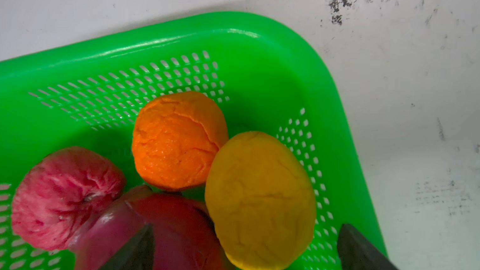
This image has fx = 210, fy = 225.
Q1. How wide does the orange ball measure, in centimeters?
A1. I'd estimate 6.6cm.

